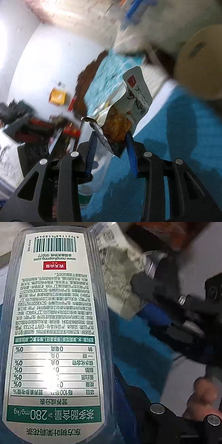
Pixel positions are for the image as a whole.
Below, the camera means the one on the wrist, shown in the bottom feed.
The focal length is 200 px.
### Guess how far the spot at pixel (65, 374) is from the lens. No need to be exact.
9 cm

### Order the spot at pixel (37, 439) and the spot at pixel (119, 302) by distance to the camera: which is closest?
the spot at pixel (37, 439)

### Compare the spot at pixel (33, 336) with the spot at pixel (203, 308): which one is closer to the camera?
the spot at pixel (33, 336)

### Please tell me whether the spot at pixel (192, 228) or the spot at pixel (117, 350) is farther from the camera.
the spot at pixel (192, 228)

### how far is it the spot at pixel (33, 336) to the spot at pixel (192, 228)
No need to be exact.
127 cm

